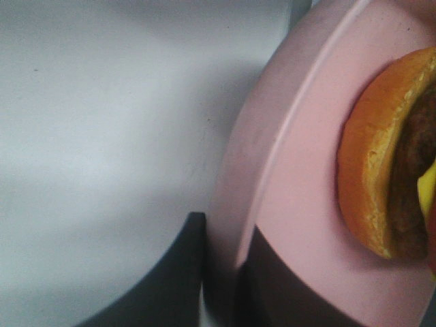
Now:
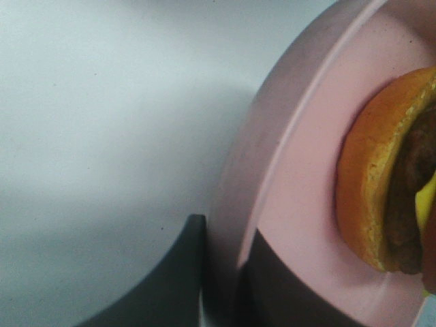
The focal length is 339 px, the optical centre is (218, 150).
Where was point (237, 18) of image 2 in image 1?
[75, 89]
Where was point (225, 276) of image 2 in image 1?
on the gripper
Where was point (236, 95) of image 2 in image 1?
[88, 201]
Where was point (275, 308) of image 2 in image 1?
on the gripper
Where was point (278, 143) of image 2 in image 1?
moved
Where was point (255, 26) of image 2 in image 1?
[115, 95]
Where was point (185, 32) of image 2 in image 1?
out of view
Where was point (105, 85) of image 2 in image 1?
out of view
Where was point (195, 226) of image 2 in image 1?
on the gripper
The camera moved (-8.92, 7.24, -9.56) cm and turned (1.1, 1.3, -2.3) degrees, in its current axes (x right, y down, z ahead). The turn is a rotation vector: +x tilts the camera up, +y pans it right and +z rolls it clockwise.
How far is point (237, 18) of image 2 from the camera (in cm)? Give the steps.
Match in image 1: (75, 89)
Lens distortion: small
Corrected for the turn = (75, 89) rotated by (-1.1, -1.3, 2.3) degrees = (69, 89)
Shift in x = 69 - 237 = -168 px
Pixels from centre = 69 - 218 = -149 px
Depth = (focal length * move right - pixels from centre * move ahead) / shift = (339 * (-8.92) - (-149) * (-9.56)) / (-168) = (-3023.88 - 1424.44) / (-168) = -4448.32 / (-168) = 26.5 cm
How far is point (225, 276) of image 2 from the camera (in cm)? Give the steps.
Match in image 1: it moves with the camera, so can't triangulate
Estimated depth ~ 8.7 cm
